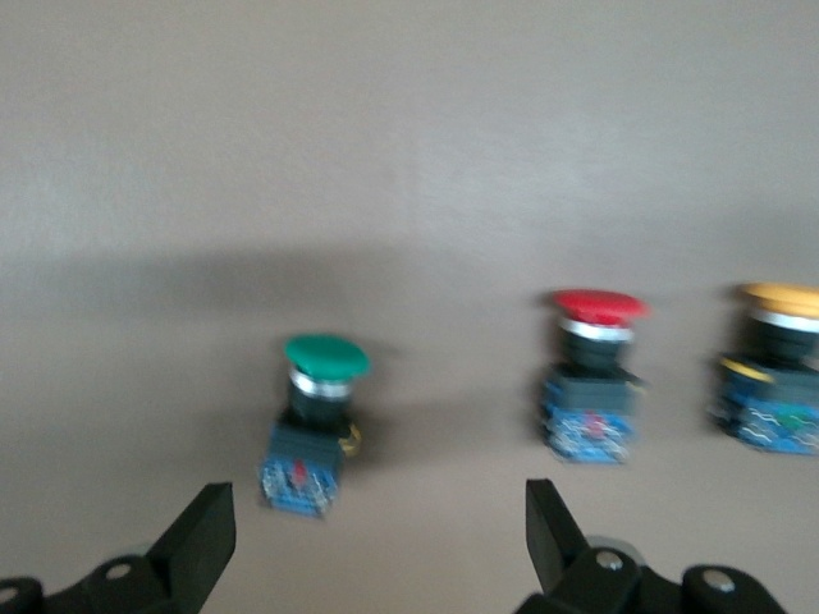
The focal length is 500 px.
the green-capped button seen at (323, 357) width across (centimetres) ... 3.5
